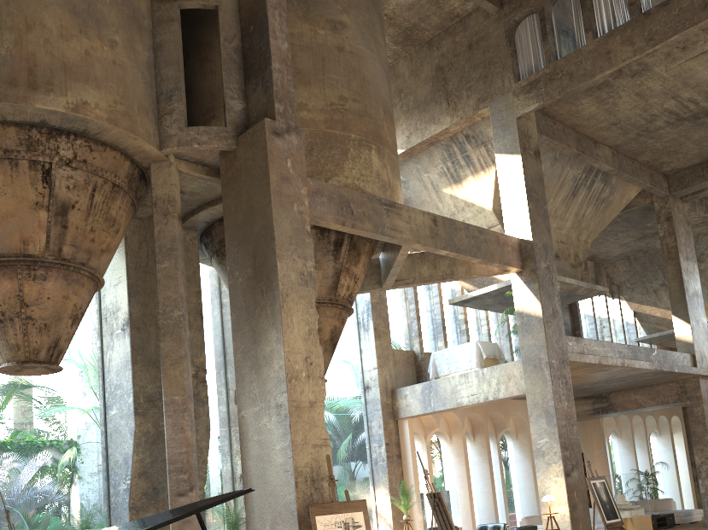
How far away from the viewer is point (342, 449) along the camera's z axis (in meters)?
56.7

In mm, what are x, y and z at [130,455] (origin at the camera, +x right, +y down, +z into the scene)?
(-3444, 2905, 11239)

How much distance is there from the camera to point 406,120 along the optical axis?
712 inches

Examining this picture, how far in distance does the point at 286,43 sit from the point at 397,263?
455cm

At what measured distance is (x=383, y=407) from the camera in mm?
17312

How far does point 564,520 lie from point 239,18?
10.0 metres

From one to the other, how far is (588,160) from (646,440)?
38.6 ft

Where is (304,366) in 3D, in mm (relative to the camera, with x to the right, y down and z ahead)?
(-617, 1259, 9270)

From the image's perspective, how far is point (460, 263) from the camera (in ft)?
49.8

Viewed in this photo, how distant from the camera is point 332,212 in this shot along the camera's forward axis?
460 inches

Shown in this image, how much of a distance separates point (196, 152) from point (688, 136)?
1306cm

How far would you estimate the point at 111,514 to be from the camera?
11.5 m

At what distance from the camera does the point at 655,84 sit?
1621cm

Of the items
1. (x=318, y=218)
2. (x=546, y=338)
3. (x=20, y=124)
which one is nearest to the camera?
(x=20, y=124)

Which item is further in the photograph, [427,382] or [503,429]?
[503,429]

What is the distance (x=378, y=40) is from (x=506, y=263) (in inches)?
183

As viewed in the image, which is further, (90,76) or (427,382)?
(427,382)

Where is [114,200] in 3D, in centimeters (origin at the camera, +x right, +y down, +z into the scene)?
(-320, -84, 1031)

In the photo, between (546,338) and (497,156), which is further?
(497,156)

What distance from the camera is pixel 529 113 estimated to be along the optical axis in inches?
614

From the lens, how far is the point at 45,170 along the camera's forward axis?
31.2 ft

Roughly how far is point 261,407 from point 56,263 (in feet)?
10.5

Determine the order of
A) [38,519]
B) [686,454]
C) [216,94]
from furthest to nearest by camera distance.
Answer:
[38,519], [686,454], [216,94]
